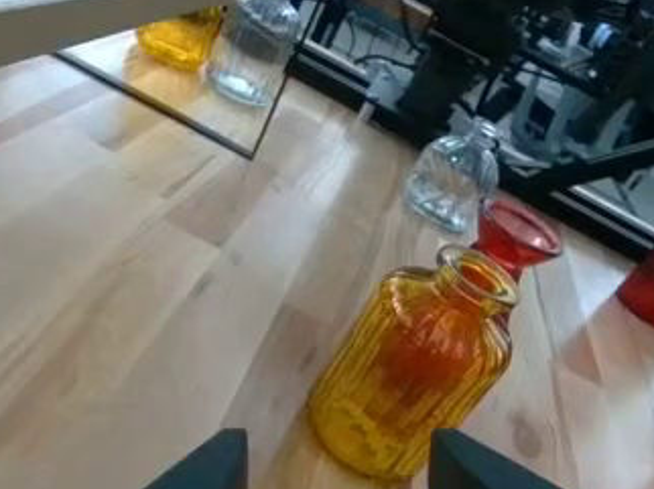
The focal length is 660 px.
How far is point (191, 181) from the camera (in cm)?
41.7
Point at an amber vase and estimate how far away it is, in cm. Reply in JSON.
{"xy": [421, 360], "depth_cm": 24.9}
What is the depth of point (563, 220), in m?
0.697
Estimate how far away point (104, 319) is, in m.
0.289
